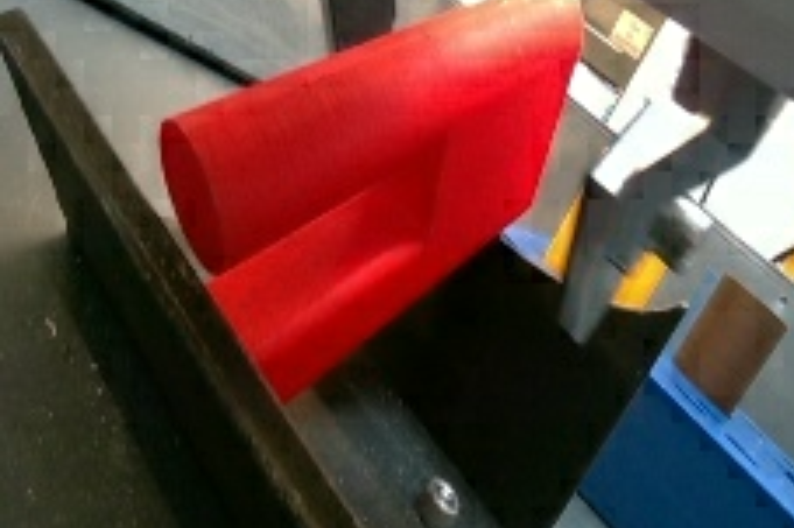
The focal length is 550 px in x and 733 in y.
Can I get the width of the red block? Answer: 5.3 cm
